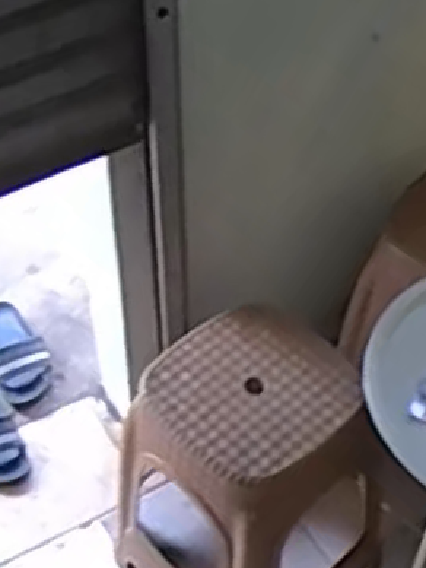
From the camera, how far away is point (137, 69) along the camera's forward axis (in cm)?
127.7

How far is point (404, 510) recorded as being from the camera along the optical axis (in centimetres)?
165.8

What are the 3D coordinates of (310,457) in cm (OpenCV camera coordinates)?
(12.7, 22.7, 130.0)

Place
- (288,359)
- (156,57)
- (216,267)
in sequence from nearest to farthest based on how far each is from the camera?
(156,57)
(288,359)
(216,267)

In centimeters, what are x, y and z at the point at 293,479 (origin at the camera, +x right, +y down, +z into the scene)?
(10.6, 25.6, 129.7)

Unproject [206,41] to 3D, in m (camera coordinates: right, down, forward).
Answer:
(-0.008, -0.307, 1.321)

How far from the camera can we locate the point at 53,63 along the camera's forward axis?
1.206 meters

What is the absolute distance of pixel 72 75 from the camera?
1228mm

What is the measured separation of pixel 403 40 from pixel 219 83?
1.050 ft

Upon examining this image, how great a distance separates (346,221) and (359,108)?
20.7 centimetres

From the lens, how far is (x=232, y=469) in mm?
1299

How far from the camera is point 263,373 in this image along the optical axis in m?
1.394

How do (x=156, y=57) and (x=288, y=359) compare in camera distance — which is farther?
(x=288, y=359)

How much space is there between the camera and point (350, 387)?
137.3 cm

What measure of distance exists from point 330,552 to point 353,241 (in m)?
0.525

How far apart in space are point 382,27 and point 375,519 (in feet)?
2.512

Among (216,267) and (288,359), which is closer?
(288,359)

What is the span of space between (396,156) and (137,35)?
571 mm

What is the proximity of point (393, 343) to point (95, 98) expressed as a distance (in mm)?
506

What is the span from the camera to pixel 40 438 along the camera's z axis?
6.017 ft

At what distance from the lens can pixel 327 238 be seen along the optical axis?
167.7cm

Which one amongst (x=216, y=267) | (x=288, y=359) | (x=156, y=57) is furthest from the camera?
(x=216, y=267)
